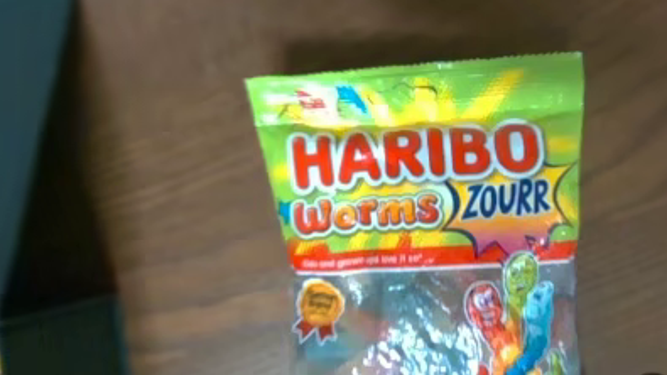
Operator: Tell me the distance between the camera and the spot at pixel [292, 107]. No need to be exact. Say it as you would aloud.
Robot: twenty-four centimetres
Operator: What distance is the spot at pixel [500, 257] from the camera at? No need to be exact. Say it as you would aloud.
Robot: twenty-three centimetres
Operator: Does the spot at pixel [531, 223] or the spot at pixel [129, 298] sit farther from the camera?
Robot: the spot at pixel [129, 298]
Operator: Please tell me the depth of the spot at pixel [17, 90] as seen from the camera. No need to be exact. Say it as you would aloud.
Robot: twenty-seven centimetres
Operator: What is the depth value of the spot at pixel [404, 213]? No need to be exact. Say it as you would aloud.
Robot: twenty-three centimetres
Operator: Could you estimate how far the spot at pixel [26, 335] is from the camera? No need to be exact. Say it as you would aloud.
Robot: twenty-two centimetres
